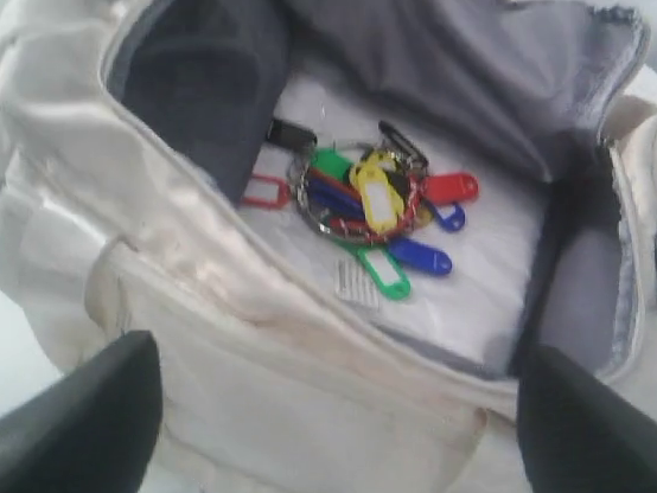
From the camera's point of view, is the key tags at (x=376, y=205) or point (x=559, y=371) farther away? Reply in plain English.

Out of point (x=559, y=371) and the key tags at (x=376, y=205), the one further from the camera is the key tags at (x=376, y=205).

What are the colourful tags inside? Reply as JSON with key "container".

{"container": "an open fabric bag or bin with a pale shiny outside and dark grey lining"}

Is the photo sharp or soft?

Soft and slightly blurry

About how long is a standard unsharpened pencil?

About 19 cm

When you look at this photo, can you tell me which of the two, point (x=364, y=229) or point (x=93, y=287), is positioned farther away from the camera that took it? Reply in plain English.

Between point (x=364, y=229) and point (x=93, y=287), the greater distance from the camera belongs to point (x=364, y=229).

How much more remote from the camera is point (x=588, y=149) than point (x=0, y=463)? Roughly is fine. Reply in plain English.

Compared with point (x=0, y=463), point (x=588, y=149) is farther from the lens by 11 in.

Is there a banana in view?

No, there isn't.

